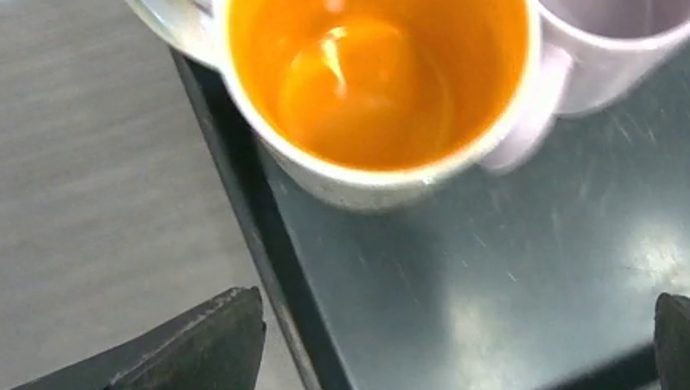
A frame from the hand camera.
Which has the larger depth value, the spot at pixel <31, 147> or the spot at pixel <569, 37>?
Ranking the spot at pixel <31, 147> and the spot at pixel <569, 37> by depth, the farther comes out as the spot at pixel <31, 147>.

So how far away from us is the spot at pixel <614, 208> in this picture?
The distance from the camera to the spot at pixel <614, 208> comes out to 30.4 cm.

Need depth of the spot at pixel <348, 285> from the camera.
Seen from the camera, the spot at pixel <348, 285> lies at a depth of 30.1 cm.

How far is the spot at pixel <55, 197> from where the picture was taken?
In this image, the depth of the spot at pixel <55, 197> is roughly 30.6 cm.

What's the z-distance of the spot at pixel <79, 66> from the camera?
The spot at pixel <79, 66> appears at a camera distance of 31.1 cm.

Need depth of the spot at pixel <355, 330> from the camera.
In this image, the depth of the spot at pixel <355, 330> is roughly 29.9 cm.

